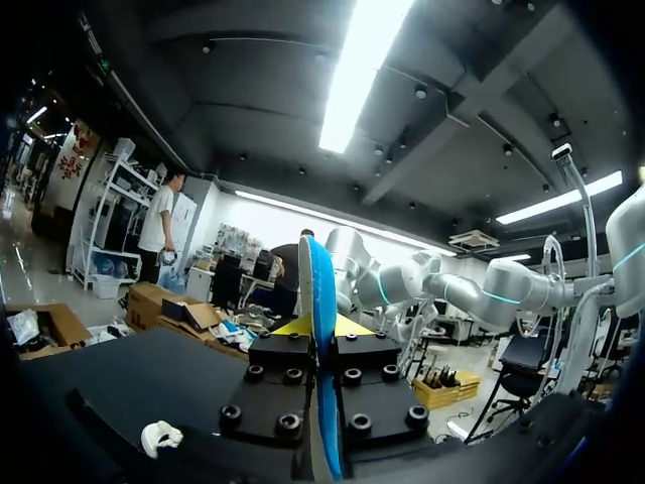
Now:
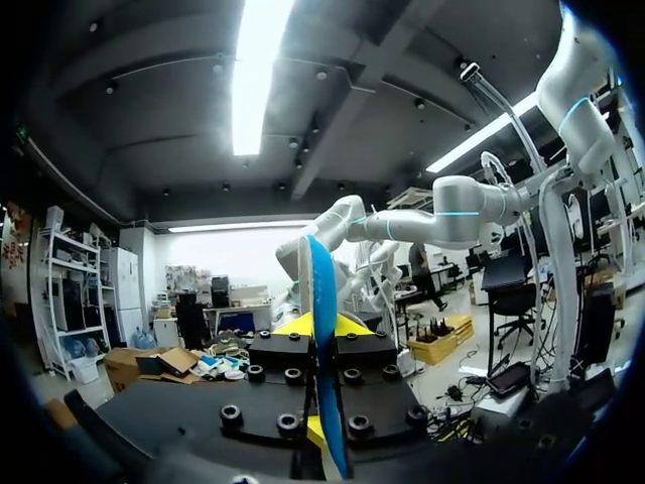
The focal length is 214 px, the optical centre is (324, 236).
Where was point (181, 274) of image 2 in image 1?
[233, 235]
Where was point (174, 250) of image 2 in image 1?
[234, 212]
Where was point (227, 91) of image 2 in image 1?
[326, 82]
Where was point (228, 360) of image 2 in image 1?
[248, 333]
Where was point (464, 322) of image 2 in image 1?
[471, 381]
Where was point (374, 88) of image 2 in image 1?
[468, 122]
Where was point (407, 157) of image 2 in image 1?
[482, 199]
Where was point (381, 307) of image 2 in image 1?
[406, 338]
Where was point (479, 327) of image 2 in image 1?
[482, 391]
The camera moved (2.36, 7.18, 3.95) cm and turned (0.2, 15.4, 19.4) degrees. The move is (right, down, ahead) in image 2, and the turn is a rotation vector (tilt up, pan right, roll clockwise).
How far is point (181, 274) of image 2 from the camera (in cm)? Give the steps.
Match in image 1: (233, 235)
Lens distortion: too large to triangulate
Estimated depth ≈ 402.3 cm
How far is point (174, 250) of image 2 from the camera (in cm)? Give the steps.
Match in image 1: (234, 212)
Lens distortion: too large to triangulate
Estimated depth ≈ 411.1 cm
